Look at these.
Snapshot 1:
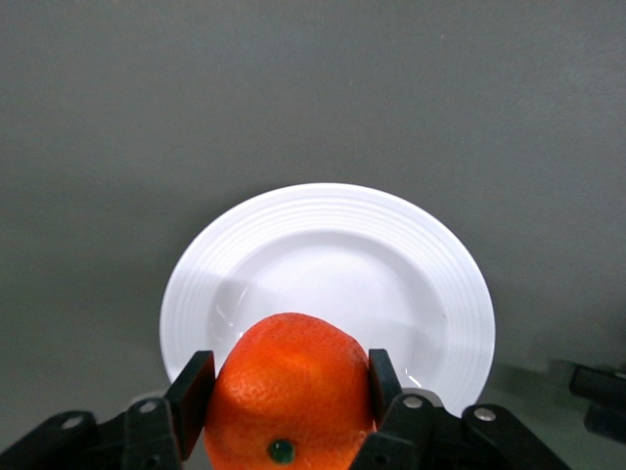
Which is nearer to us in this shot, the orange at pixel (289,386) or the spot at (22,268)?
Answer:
The orange at pixel (289,386)
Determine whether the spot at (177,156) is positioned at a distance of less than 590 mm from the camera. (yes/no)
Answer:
Yes
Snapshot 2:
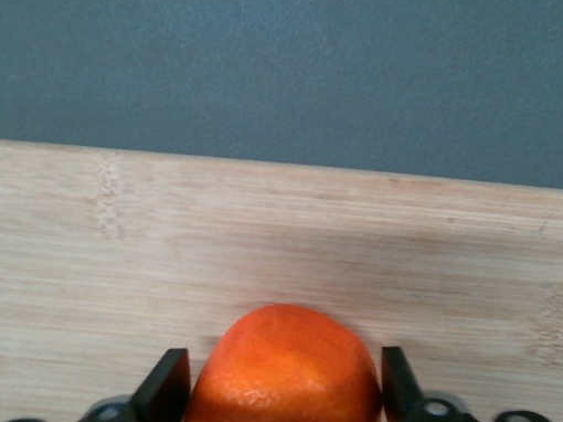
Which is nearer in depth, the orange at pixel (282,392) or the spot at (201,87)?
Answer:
The orange at pixel (282,392)
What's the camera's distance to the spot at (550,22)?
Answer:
159 mm
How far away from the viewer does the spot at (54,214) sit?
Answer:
177 mm
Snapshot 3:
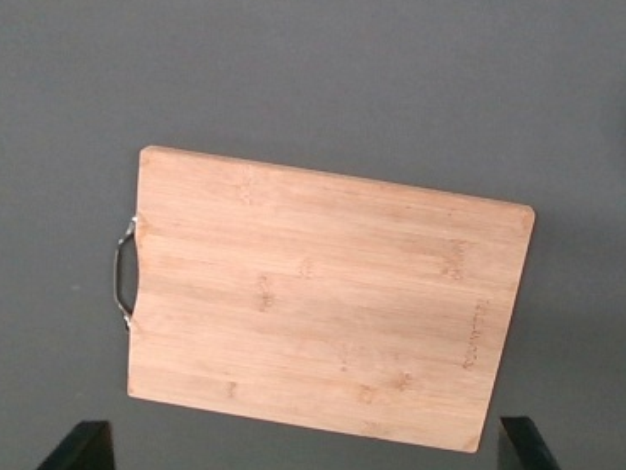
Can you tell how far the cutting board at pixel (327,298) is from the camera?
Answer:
573 mm
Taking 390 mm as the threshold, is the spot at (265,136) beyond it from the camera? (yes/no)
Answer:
Yes
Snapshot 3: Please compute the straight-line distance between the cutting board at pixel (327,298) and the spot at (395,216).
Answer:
94 mm
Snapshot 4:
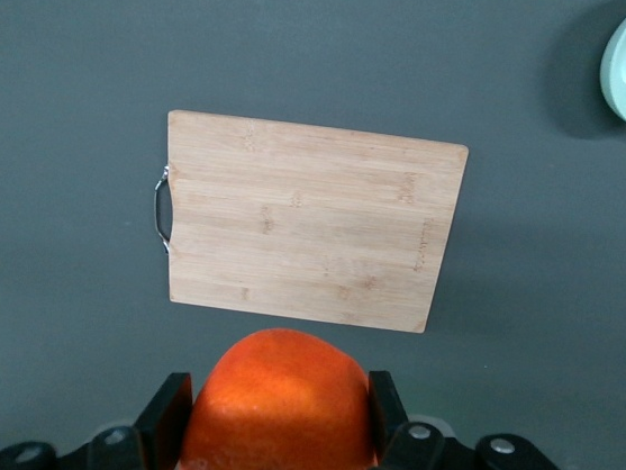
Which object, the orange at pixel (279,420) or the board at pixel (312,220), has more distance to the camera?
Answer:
The board
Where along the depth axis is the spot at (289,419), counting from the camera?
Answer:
126 mm
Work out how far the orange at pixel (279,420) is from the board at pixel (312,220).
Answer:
390 mm
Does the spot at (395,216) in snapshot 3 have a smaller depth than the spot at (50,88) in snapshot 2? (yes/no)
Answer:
No
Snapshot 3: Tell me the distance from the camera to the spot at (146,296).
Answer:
592 mm
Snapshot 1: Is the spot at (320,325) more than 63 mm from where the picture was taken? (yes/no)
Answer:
Yes
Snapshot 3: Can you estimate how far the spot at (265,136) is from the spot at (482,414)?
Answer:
316 mm
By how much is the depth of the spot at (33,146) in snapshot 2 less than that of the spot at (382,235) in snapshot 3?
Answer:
374 mm
